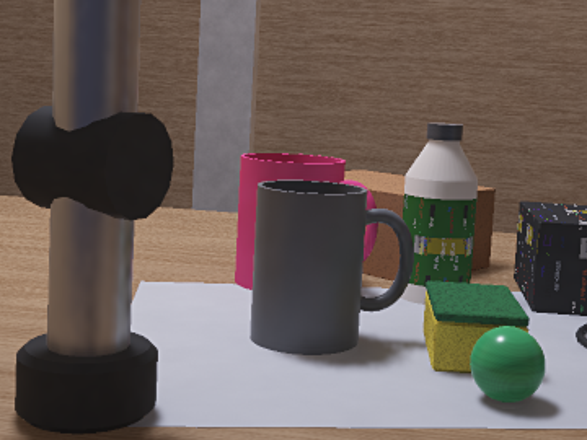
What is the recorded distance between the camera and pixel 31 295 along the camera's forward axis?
707 mm

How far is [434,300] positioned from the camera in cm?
58.6

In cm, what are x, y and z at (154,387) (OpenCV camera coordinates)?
(-7.1, 8.5, 47.1)

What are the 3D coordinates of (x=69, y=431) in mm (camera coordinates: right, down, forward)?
(-107, 101, 445)

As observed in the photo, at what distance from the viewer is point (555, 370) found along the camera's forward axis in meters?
0.576

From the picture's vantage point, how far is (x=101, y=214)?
1.453ft

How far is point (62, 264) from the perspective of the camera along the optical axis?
0.448 meters

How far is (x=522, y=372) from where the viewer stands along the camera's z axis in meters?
0.493

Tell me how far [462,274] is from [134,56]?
1.259 ft

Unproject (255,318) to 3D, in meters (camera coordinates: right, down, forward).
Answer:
(-0.025, 0.065, 0.605)

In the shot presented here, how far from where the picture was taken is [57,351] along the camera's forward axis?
0.456 m

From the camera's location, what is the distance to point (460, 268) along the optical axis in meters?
0.731

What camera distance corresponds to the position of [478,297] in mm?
601
